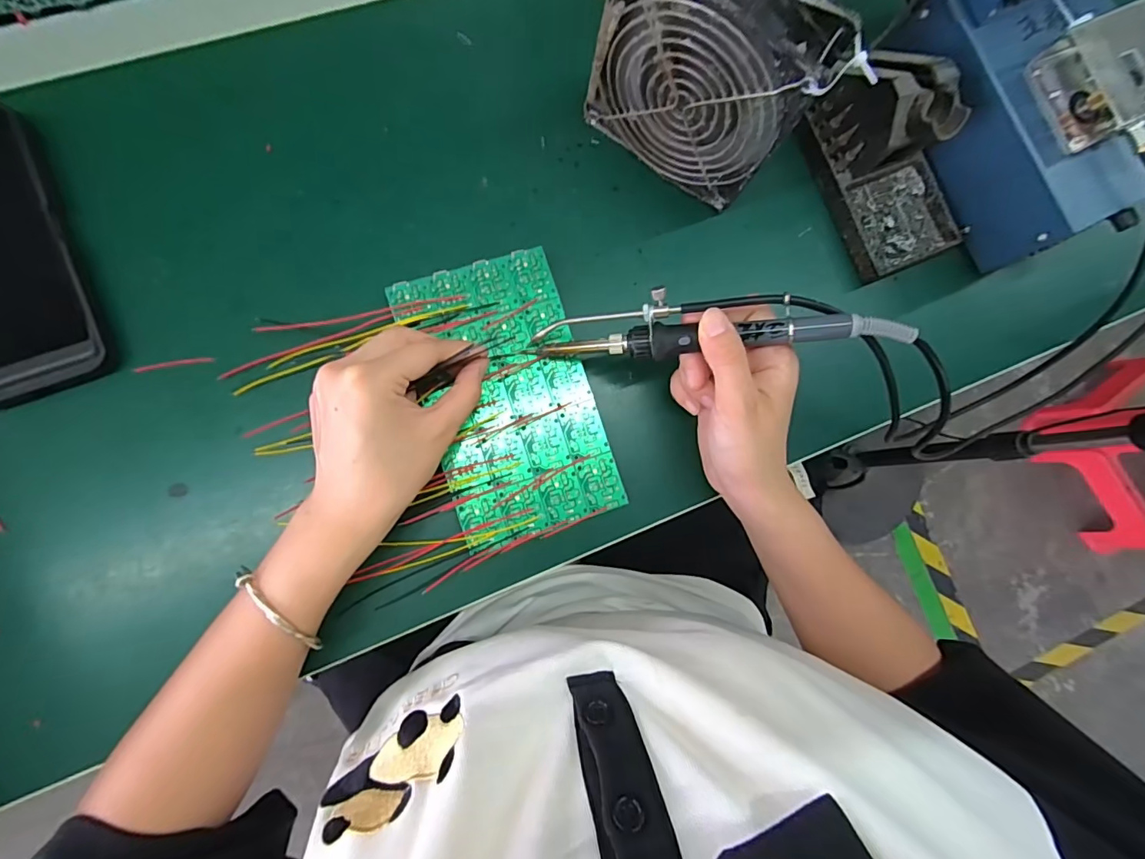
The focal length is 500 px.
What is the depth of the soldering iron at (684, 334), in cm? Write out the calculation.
Opposite edges: (538, 331), (920, 331)
True size across the line of sight ≈ 21.7 cm
Size in pixels = 920 − 538 = 382 px
Depth = focal length × true size ÷ size in pixels = 500 × 21.7 ÷ 382 = 28.4 cm
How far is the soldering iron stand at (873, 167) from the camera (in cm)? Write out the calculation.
Opposite edges: (873, 50), (873, 282)
True size across the line of sight ≈ 15.5 cm
Size in pixels = 282 − 50 = 232 px
Depth = focal length × true size ÷ size in pixels = 500 × 15.5 ÷ 232 = 33.4 cm
